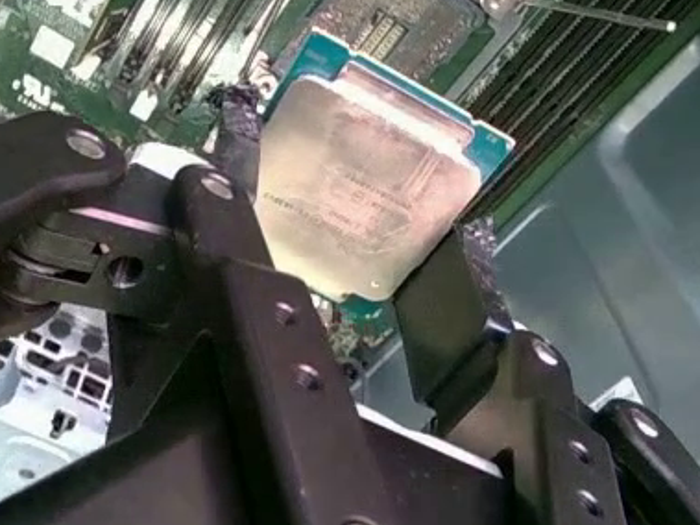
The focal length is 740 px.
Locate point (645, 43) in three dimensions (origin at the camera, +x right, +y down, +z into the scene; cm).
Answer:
(10.2, -7.6, 26.2)

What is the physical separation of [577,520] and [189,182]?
0.224 feet

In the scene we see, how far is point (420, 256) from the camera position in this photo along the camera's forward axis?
153 mm

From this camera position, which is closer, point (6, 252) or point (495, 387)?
point (6, 252)

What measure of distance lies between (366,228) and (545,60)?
15.0cm

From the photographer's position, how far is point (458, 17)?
0.828ft

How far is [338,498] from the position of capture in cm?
6.6

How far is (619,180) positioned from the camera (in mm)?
266

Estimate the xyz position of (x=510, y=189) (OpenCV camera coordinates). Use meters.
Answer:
(0.063, -0.029, 0.294)

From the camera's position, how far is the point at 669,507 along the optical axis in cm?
10.4

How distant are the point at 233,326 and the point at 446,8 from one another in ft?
0.651

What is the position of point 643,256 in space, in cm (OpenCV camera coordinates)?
(9.1, -0.2, 23.7)

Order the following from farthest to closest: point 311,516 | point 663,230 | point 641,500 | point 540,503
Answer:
point 663,230, point 641,500, point 540,503, point 311,516

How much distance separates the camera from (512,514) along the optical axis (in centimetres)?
8.8

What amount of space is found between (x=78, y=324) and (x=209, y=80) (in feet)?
0.496

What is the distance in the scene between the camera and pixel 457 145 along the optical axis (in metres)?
0.145

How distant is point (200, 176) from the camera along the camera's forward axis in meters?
0.110

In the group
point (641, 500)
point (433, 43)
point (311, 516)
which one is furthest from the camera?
point (433, 43)

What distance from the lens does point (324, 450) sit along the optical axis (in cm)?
7.0

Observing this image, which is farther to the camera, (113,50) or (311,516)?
(113,50)

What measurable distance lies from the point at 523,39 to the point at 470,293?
6.11 inches

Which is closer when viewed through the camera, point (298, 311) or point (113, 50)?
point (298, 311)

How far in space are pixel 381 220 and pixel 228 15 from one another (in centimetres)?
13.6
